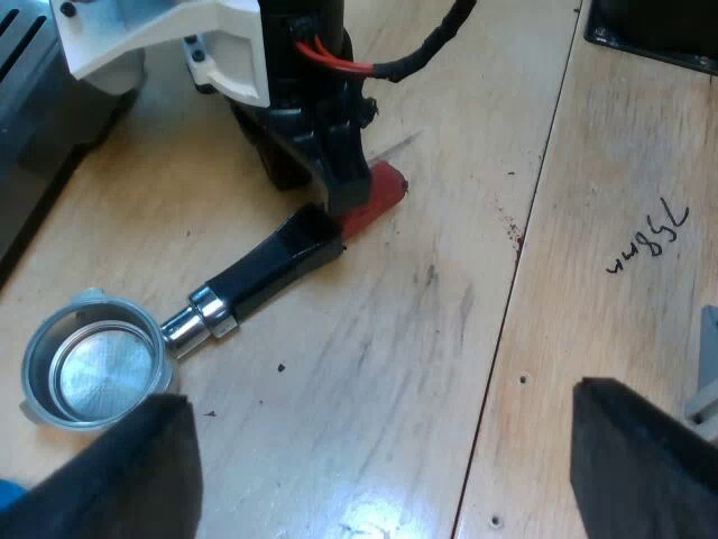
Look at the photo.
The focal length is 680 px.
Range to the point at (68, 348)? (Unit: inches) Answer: 12.1 in
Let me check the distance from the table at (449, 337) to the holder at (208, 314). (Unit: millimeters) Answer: 121 mm
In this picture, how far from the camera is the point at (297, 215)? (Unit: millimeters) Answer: 351 mm
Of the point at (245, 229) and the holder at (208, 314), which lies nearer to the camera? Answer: The holder at (208, 314)
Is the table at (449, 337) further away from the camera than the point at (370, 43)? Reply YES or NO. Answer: NO
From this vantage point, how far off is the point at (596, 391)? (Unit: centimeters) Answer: 11.0 cm
